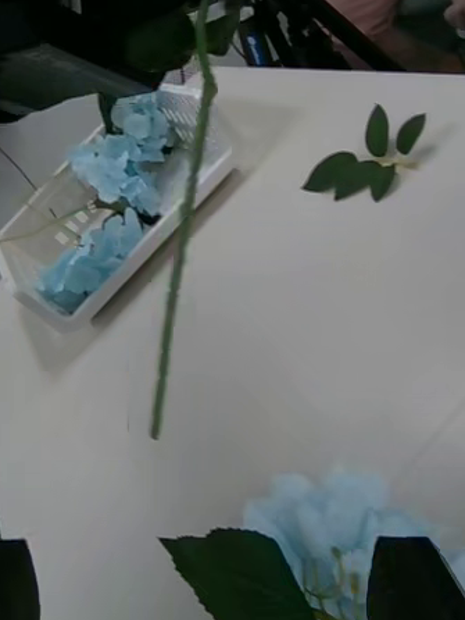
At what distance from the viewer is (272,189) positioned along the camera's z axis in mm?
689

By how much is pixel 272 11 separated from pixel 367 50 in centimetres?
22.8

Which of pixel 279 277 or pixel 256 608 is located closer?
pixel 256 608

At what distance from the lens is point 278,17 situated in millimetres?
1059

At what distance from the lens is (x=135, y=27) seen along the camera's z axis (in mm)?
230

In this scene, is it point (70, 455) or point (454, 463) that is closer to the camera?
point (454, 463)

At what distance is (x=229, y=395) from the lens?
52.9 centimetres

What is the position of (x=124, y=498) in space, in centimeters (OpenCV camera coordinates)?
(-10.6, 18.2, 53.1)

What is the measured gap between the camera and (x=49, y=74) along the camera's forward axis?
0.771ft

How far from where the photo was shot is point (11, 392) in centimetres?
77.6

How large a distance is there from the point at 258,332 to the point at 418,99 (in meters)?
0.33

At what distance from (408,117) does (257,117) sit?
27.7 cm

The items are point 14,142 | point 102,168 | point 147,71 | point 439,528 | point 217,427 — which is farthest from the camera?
point 14,142

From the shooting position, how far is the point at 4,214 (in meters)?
2.29

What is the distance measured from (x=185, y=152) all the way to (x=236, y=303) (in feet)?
1.27

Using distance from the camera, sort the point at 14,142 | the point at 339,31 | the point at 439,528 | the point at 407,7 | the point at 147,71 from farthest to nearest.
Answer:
the point at 14,142
the point at 407,7
the point at 339,31
the point at 439,528
the point at 147,71

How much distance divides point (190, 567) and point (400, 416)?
0.699 feet

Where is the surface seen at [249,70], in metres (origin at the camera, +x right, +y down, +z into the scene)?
(0.029, -0.427, 0.956)

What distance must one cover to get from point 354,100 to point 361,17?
819mm

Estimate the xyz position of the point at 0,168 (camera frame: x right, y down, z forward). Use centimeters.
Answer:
(-97.8, -59.6, 220.3)

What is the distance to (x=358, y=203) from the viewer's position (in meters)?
0.58

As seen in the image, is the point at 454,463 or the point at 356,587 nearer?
the point at 356,587

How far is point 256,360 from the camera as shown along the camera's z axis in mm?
537
